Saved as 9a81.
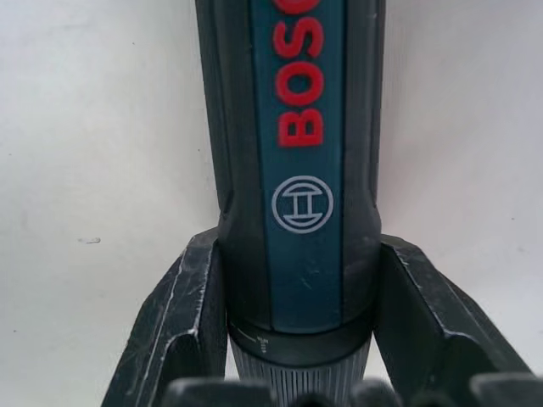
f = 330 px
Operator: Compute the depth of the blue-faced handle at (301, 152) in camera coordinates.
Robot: 6.2 centimeters
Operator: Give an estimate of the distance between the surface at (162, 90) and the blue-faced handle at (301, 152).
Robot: 3.6 centimeters
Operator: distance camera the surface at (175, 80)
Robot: 7.2 centimeters
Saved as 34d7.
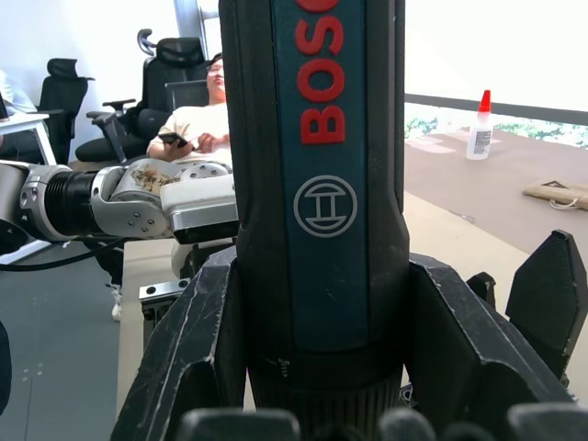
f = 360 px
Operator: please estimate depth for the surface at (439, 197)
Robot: 50.1 centimeters
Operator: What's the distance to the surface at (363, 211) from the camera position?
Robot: 6.7 centimeters
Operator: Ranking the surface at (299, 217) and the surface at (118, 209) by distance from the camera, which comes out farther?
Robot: the surface at (118, 209)
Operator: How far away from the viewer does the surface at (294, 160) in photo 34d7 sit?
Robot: 6.5 centimeters
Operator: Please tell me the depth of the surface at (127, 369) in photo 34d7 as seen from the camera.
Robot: 26.9 centimeters
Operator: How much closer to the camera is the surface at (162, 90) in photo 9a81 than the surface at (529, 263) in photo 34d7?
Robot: 7.8 centimeters
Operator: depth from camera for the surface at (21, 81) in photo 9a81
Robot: 7.5 centimeters
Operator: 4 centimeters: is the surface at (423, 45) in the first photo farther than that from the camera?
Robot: yes
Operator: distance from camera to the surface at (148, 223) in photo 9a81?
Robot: 8.6 centimeters
